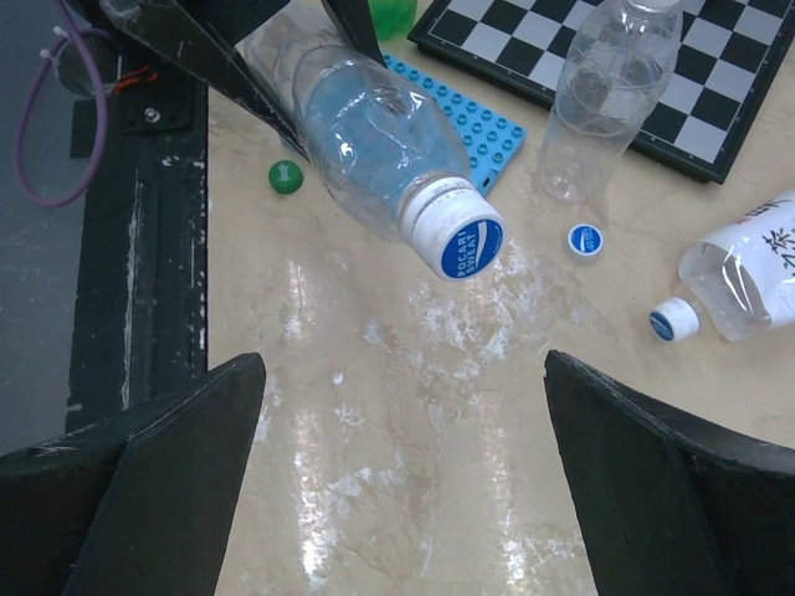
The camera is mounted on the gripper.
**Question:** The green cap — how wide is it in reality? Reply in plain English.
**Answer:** The true width of the green cap is 30 millimetres.

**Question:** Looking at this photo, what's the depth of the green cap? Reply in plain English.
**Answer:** The green cap lies at roughly 434 millimetres from the camera.

